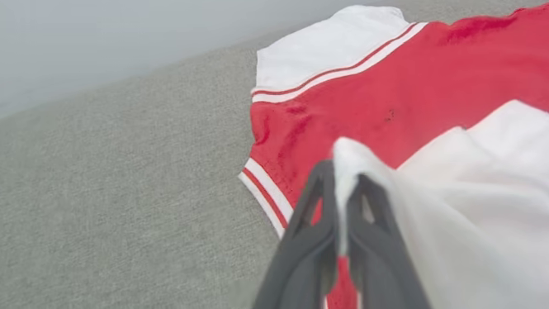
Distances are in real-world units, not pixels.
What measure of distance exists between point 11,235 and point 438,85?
0.316 metres

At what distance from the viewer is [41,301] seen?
0.262 metres

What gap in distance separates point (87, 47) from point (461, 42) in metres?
0.497

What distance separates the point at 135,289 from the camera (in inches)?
9.77

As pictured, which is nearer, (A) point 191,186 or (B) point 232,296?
(B) point 232,296

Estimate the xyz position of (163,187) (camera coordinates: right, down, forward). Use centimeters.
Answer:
(-7.4, 2.2, 29.6)

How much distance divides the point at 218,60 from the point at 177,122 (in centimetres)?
8.9

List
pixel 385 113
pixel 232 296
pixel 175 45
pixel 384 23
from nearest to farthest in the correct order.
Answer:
pixel 232 296 < pixel 385 113 < pixel 384 23 < pixel 175 45

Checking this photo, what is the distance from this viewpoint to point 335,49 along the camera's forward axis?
0.343 meters

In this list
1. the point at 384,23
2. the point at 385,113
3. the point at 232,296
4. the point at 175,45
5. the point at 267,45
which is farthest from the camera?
the point at 175,45

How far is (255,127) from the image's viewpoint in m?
0.301

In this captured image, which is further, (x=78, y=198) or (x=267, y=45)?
(x=267, y=45)

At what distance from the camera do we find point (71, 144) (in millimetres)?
365

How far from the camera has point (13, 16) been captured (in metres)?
0.559

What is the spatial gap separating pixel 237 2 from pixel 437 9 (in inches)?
12.00

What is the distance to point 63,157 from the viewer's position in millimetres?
354

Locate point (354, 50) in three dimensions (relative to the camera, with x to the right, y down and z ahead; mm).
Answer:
(68, -89, 337)

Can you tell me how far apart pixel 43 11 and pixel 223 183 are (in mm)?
423

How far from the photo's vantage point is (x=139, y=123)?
1.176 ft

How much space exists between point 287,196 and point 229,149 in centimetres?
7.0

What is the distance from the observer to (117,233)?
27.9 cm

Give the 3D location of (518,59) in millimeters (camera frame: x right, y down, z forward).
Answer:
(189, -74, 281)
